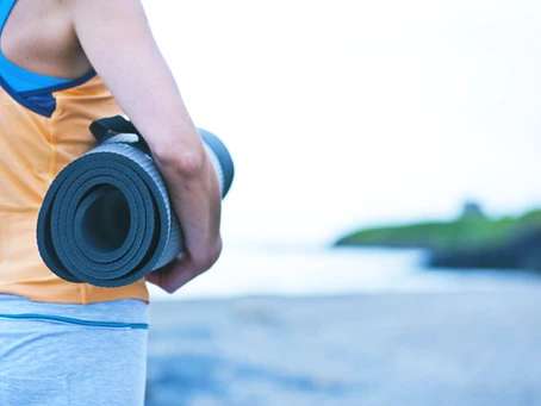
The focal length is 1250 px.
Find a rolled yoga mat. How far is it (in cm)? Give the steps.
Location: (116, 210)
Edges: (51, 269), (206, 131)
Size in the image = sqrt((206 - 51)^2 + (269 - 131)^2) = 208 px
True size: about 21.0 cm
Distance = focal length * true size / size in the image = 1250 * 21.0 / 208 = 126.2 cm
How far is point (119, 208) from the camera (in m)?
1.36
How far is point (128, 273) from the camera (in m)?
1.26
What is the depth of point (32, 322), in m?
1.25
